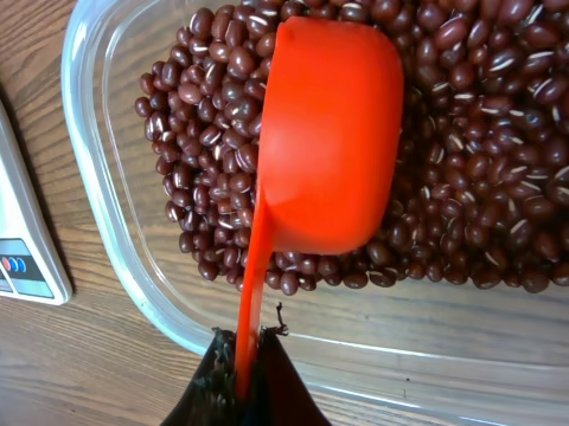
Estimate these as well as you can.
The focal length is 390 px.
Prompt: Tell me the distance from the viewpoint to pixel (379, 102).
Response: It's 0.088m away.

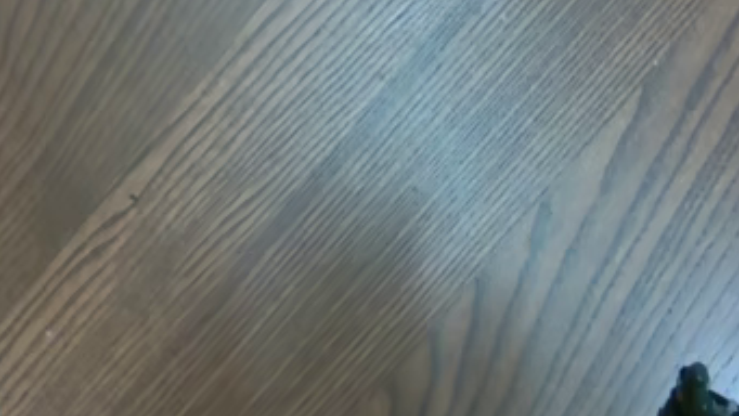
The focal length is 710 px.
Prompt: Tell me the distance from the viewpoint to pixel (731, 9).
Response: It's 0.334m away.

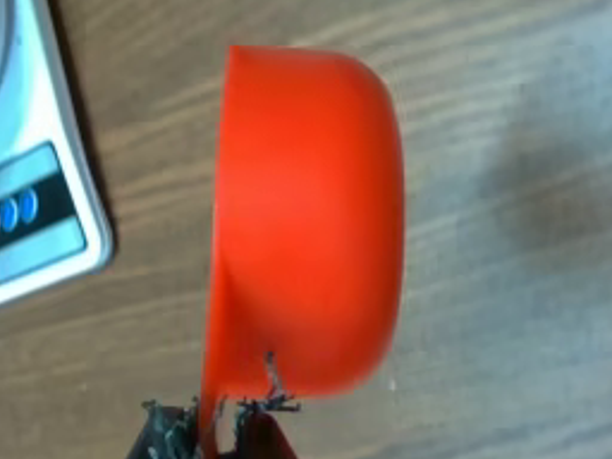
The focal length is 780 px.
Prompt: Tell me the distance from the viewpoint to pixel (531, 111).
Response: It's 0.276m away.

